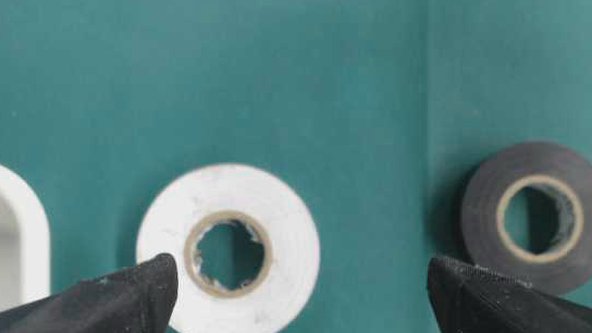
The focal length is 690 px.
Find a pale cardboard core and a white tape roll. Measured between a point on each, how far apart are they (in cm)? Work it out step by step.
Pale cardboard core: pixel (568, 205), depth ~ 30.1 cm
White tape roll: pixel (212, 195), depth ~ 29.3 cm
Difference in the image plane ~ 15.4 cm
Depth difference = 30.1 - 29.3 = 0.8 cm
Straight-line distance = sqrt(difference in the image plane**2 + depth difference**2) = sqrt(15.4**2 + 0.8**2) = 15.4 cm
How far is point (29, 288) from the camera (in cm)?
26.0
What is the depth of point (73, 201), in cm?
30.9
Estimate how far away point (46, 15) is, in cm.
31.2
